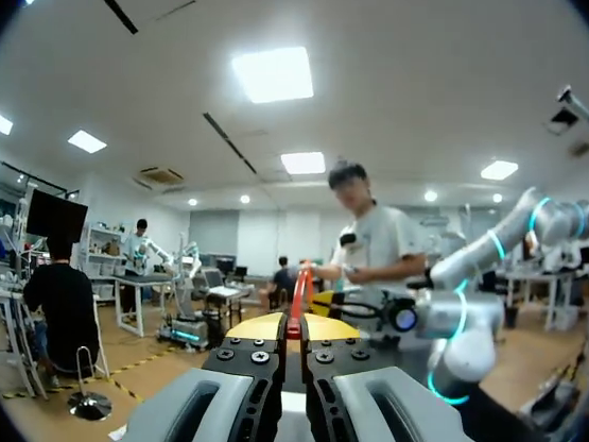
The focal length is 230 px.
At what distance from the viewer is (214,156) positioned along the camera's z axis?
3132 mm

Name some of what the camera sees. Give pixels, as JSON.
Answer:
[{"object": "thin red tape", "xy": [298, 293]}]

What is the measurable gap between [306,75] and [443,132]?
194.0cm

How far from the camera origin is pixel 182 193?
450.5 centimetres

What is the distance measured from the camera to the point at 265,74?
157.7 centimetres

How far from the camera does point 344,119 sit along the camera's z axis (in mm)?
2276

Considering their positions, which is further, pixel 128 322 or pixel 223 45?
pixel 128 322

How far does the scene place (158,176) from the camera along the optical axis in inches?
144.59

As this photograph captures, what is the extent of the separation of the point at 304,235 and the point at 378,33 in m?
4.390

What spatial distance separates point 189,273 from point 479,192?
6.095m

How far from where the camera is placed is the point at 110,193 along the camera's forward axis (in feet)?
11.932

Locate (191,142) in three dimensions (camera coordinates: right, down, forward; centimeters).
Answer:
(-139.4, -105.0, 268.7)

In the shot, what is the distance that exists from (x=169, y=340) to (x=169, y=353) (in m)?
0.416

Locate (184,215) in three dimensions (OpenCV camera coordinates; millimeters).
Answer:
(-3189, -161, 5960)

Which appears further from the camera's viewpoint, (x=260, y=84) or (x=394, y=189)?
(x=394, y=189)

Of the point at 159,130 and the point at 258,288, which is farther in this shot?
the point at 258,288

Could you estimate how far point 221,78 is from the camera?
1.614 metres

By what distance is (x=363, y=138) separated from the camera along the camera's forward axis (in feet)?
8.710
